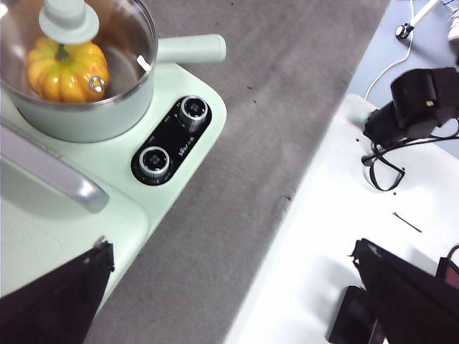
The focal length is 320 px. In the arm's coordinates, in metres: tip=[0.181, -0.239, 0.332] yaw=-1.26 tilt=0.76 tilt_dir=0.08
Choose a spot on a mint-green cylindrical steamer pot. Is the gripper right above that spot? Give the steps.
Mint-green cylindrical steamer pot: at (79, 107)
Going straight down, the gripper lands at: (183, 286)
Gap right in the picture ≈ -0.110 m
Gap up in the picture ≈ 0.145 m
Picture right, in the arm's axes = (cos(yaw), sin(yaw)) = (cos(-1.26), sin(-1.26)) = (0.306, -0.952)
Picture up, in the arm's axes = (-sin(yaw), cos(yaw)) = (0.952, 0.306)
Move = gap right · picture right + gap up · picture up = -0.110 · (0.306, -0.952) + 0.145 · (0.952, 0.306) = (0.104, 0.149) m
Goal = tip + move = (0.181, -0.239) + (0.104, 0.149) = (0.285, -0.090) m
Distance to move = √(0.104² + 0.149²) = 0.182 m
Lined up (within 0.02 m)? 0.182 ≥ 0.02, so no
